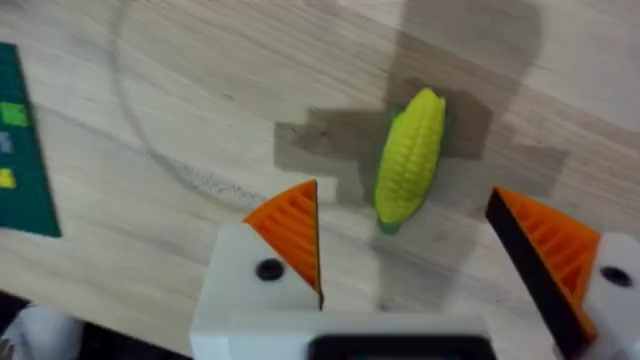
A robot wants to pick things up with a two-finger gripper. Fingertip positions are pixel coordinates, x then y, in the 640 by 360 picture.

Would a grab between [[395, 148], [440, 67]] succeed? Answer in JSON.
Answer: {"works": false, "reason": "finger_hits_object"}

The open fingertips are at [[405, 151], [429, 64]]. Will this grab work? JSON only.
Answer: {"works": false, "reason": "finger_hits_object"}

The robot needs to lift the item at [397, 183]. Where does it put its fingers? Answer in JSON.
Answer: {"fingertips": [[362, 155], [444, 172]]}

